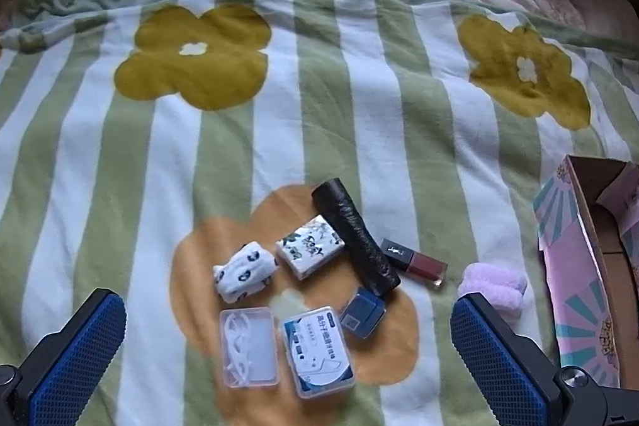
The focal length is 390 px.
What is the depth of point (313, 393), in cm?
32.7
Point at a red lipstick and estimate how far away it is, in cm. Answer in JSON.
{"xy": [416, 262], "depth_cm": 41.9}
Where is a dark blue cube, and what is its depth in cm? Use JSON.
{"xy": [362, 314], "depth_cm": 37.0}
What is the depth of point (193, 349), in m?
0.367
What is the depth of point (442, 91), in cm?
51.9
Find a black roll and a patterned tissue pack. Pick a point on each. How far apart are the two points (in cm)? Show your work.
Black roll: at (356, 240), depth ≈ 42.7 cm
Patterned tissue pack: at (310, 247), depth ≈ 42.2 cm
Difference across the image ≈ 5.2 cm
Depth difference = 42.7 - 42.2 = 0.5 cm
Total distance = √(difference across the image² + depth difference²) = √(5.2² + 0.5²) = 5.2 cm
